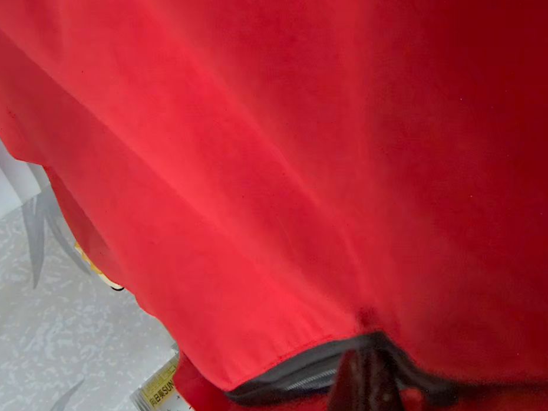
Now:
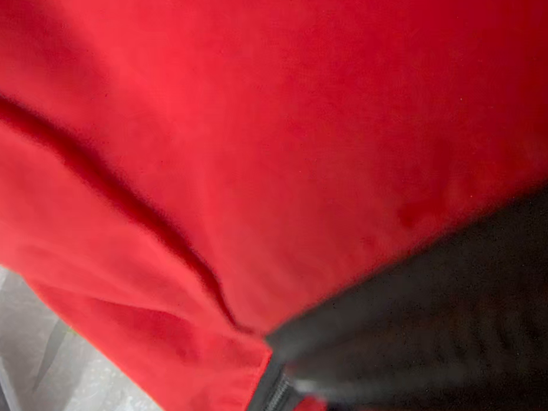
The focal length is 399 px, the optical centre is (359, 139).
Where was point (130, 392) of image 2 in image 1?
out of view
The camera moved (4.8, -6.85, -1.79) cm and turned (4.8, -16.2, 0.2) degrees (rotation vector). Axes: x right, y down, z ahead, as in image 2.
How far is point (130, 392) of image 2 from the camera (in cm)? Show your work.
Same point in image 1: out of view, so can't triangulate
Estimated depth ≈ 70.8 cm
